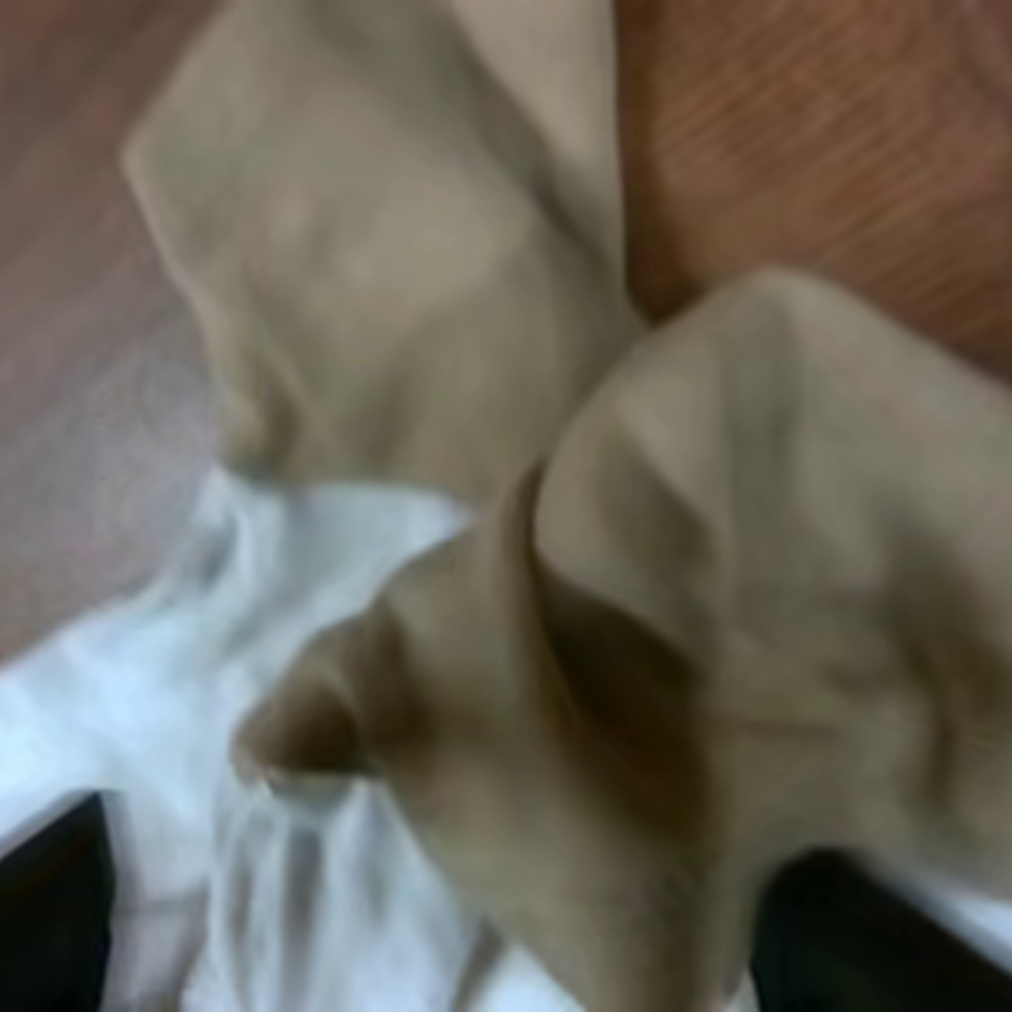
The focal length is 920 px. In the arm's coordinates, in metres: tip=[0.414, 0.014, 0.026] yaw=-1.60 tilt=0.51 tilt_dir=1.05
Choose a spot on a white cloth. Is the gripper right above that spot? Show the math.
White cloth: at (293, 912)
Where the gripper would land: (469, 808)
Error right in the image ~ -0.041 m
Error up in the image ~ -0.039 m
Image right, in the arm's axes = (cos(yaw), sin(yaw)) = (cos(-1.60), sin(-1.60)) = (-0.029, -1.000)
Image up, in the arm's axes = (-sin(yaw), cos(yaw)) = (1.000, -0.029)
Move = error right * image right + error up * image up = -0.041 * (-0.029, -1.000) + (-0.039) * (1.000, -0.029) = (-0.038, 0.042) m
Target = tip + move = (0.414, 0.014) + (-0.038, 0.042) = (0.376, 0.056) m
Distance to move = sqrt((-0.038)**2 + 0.042**2) = 0.057 m
Lined up (within 0.02 m)? 0.057 >= 0.02, so no
